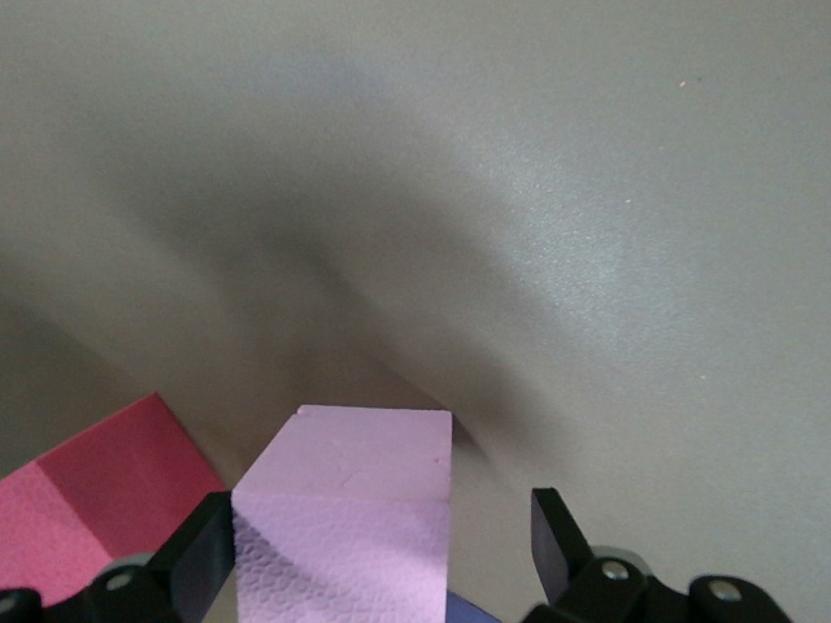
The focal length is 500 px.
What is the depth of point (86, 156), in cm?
18.2
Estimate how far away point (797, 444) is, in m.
0.186
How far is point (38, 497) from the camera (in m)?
0.148
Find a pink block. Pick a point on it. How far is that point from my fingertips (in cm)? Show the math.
Where the fingertips would meet: at (385, 496), depth ~ 16.4 cm
Pink block: at (342, 506), depth ~ 12.9 cm
Forward = object depth - fingertip depth = 12.9 - 16.4 = -3.5 cm
Right of the fingertips ~ -0.9 cm
Down from the fingertips ~ -1.0 cm
Straight-line distance = sqrt(forward**2 + right**2 + down**2) = sqrt((-3.5)**2 + (-0.9)**2 + (-1.0)**2) = 3.7 cm
